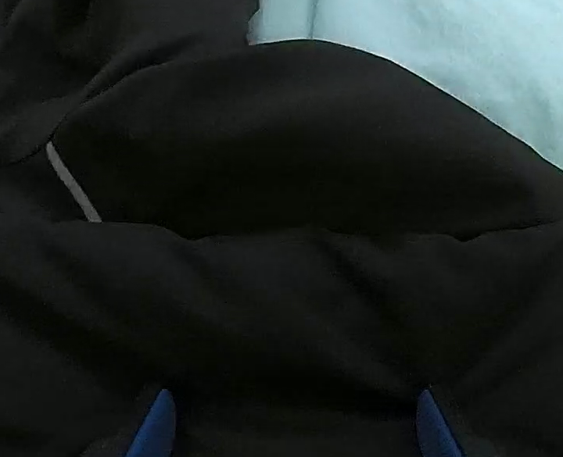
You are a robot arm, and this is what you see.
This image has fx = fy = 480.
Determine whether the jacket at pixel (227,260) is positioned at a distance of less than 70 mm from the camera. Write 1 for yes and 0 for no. 0
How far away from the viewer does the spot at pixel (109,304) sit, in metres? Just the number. 0.099
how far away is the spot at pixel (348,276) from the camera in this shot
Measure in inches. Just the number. 4.1
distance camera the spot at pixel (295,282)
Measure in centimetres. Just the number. 10.3
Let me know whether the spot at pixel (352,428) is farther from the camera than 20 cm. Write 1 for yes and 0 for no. 0
